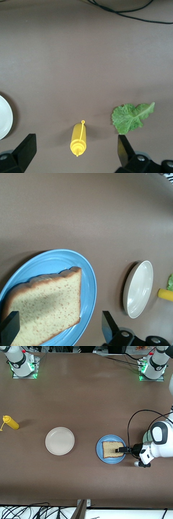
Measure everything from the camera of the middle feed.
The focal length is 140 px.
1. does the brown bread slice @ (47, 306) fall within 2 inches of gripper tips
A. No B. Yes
A
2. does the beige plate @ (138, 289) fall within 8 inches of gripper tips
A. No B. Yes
A
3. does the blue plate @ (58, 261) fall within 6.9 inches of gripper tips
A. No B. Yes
B
